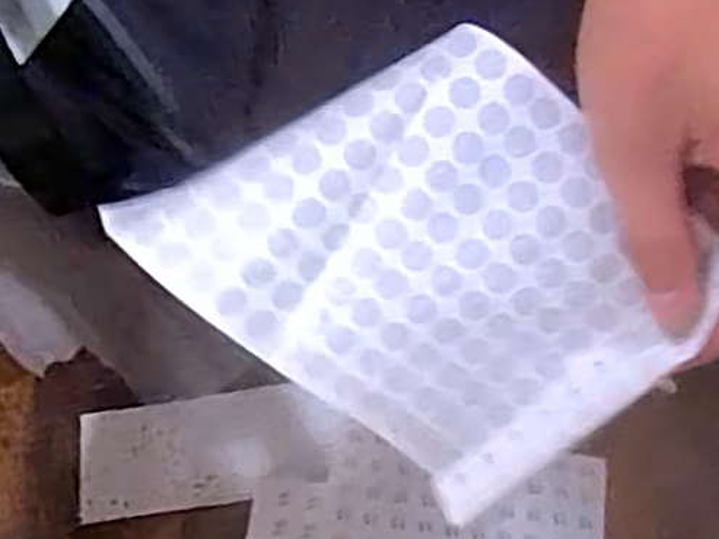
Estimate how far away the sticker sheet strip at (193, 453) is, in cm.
39.8
